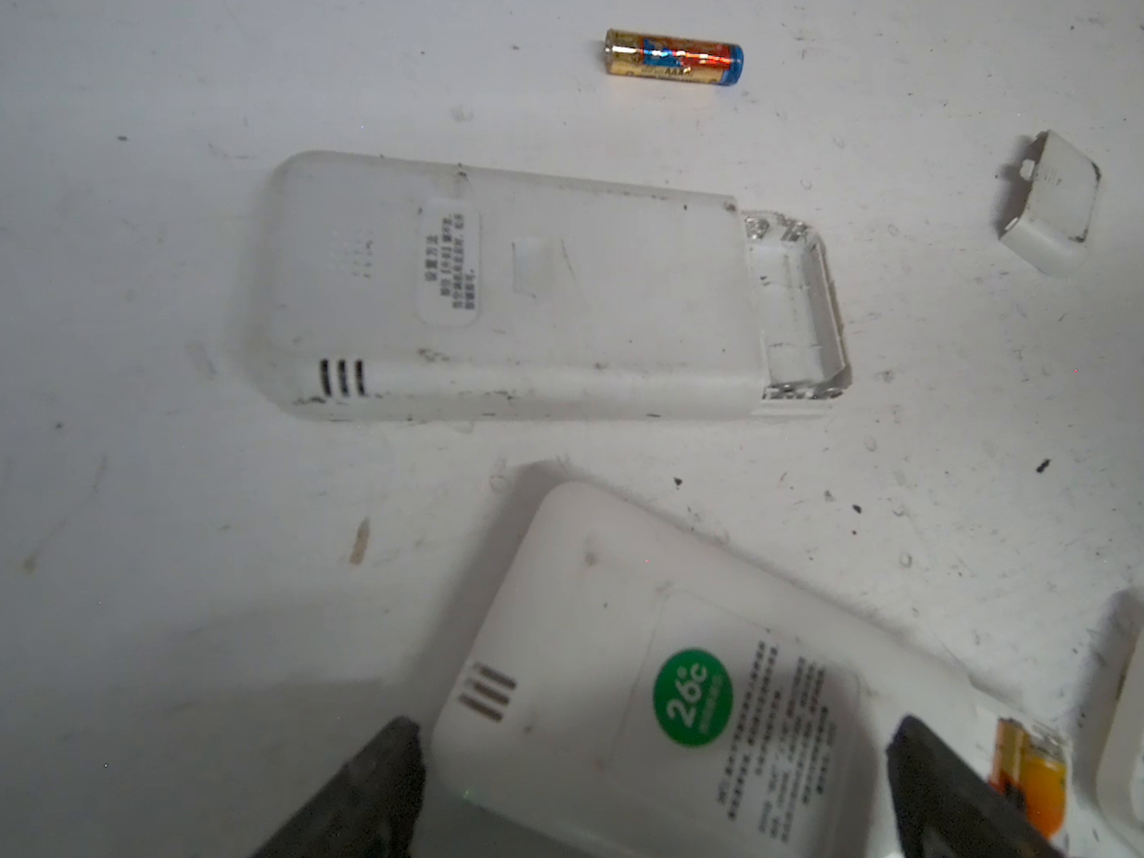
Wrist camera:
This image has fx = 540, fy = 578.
Operator: When rendering a z-buffer whose values increase with distance from the camera, which has the larger value, the loose battery at (x=673, y=52) or the remote?
A: the remote
B: the loose battery
Robot: B
Operator: With only the camera's flash lighting them and equally reflective surfaces, which should I tell someone will look dimmer, the loose battery at (x=673, y=52) or the remote?
A: the loose battery
B: the remote
Robot: A
Operator: Trimming the image from the bottom edge upward, which of the remote or the loose battery at (x=673, y=52) stays visible longer?
A: the remote
B: the loose battery
Robot: B
